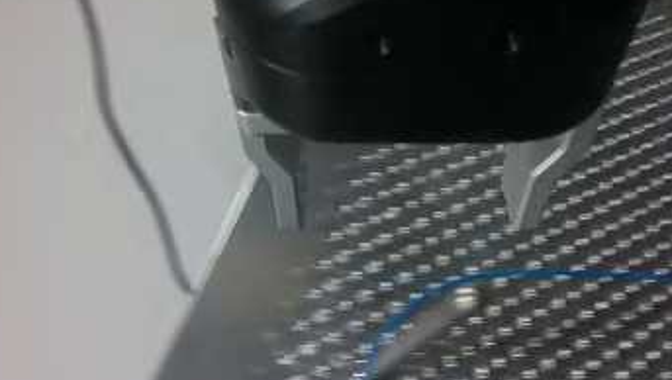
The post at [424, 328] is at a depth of 0.27 meters.
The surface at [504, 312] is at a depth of 0.37 meters.
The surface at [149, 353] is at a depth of 0.33 meters.
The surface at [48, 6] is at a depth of 0.42 meters.
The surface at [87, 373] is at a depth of 0.32 meters.
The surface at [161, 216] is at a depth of 0.36 meters.
